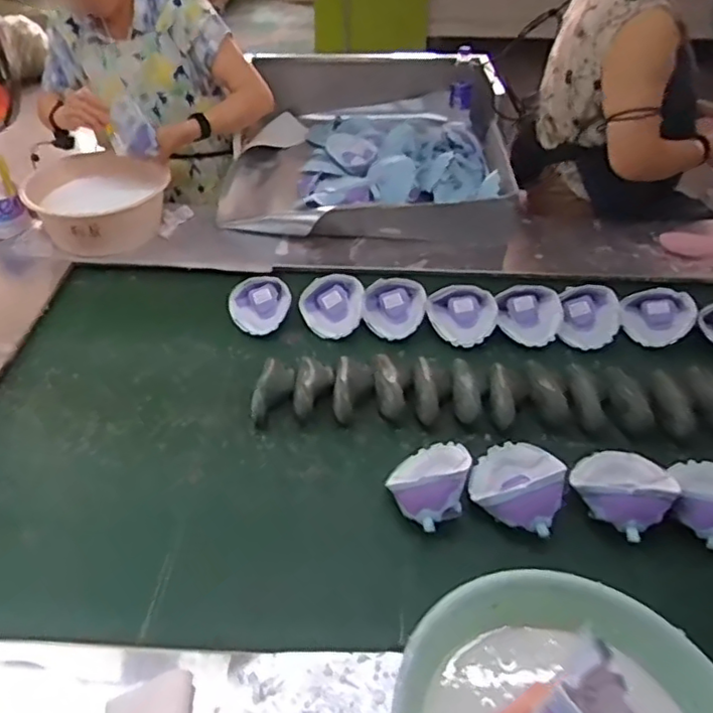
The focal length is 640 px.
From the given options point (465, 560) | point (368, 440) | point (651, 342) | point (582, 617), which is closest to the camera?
point (582, 617)

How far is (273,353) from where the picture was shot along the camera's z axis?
46.08 inches

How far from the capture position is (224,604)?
0.805m

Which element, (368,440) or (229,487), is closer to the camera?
(229,487)

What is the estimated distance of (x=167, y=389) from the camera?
109.2 cm

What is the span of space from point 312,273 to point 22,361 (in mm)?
600

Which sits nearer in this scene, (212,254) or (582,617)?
(582,617)

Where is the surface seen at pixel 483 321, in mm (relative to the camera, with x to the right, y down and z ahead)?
(236, -67, 1194)

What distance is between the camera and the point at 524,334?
119.6 cm

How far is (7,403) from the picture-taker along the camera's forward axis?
103.0cm

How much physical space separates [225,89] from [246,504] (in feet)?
3.330

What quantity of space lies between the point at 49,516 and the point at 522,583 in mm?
633

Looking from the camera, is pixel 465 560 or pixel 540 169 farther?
pixel 540 169

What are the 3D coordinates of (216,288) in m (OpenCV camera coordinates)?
(-0.288, -0.140, 1.282)

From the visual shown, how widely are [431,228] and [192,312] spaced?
553 mm

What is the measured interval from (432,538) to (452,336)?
0.419 m

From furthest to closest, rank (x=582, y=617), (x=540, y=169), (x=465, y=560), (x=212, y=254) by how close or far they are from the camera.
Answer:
(x=540, y=169)
(x=212, y=254)
(x=465, y=560)
(x=582, y=617)

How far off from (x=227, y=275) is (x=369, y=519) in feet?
2.102

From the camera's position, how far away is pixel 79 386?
3.529ft

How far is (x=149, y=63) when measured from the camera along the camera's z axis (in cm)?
137.6

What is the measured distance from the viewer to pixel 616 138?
4.737 feet

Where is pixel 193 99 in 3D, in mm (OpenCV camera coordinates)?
(-384, -607, 1441)

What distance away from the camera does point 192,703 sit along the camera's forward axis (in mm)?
695
